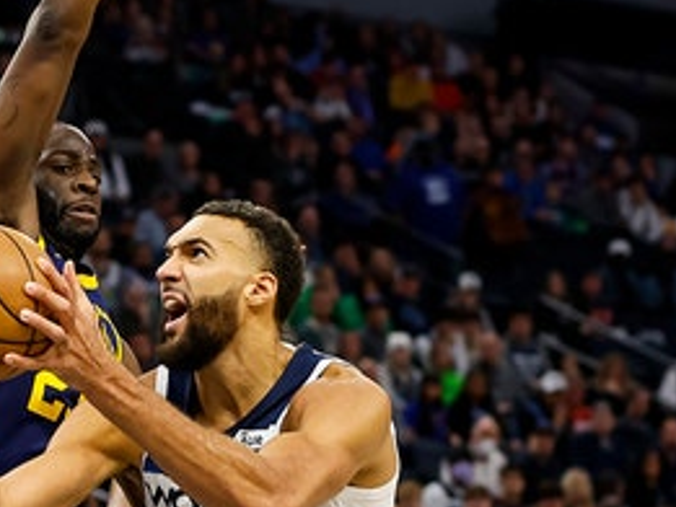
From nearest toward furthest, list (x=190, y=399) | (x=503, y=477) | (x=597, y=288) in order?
(x=190, y=399) < (x=503, y=477) < (x=597, y=288)

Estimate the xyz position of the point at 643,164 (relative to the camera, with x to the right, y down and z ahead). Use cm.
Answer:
(304, -89, 2650)

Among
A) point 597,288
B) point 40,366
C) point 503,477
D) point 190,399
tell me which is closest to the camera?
point 40,366

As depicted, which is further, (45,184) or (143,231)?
(143,231)

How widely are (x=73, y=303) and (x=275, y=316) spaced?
0.96 m

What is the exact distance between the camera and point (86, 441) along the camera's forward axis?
19.6 feet

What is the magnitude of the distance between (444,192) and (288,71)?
2.11m

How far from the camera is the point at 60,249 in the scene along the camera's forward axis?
6.57m

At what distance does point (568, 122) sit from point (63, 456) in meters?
22.5

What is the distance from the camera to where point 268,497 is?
5513 millimetres

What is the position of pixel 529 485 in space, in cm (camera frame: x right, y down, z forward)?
(134, 162, 1853)

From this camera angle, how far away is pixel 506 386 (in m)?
20.5

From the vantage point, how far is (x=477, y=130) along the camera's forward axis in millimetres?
25194

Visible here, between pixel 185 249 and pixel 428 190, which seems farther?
pixel 428 190

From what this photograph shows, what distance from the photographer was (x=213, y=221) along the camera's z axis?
6.02 meters

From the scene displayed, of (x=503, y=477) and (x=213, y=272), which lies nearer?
(x=213, y=272)

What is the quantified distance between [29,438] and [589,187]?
793 inches

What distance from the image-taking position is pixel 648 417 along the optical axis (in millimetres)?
21160

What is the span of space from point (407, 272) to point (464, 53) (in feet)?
20.8

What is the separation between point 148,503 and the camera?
615 cm

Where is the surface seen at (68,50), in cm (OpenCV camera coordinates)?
(-66, -50, 642)

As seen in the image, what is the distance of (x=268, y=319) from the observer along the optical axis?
605 cm

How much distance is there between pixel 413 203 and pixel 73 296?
1842 cm
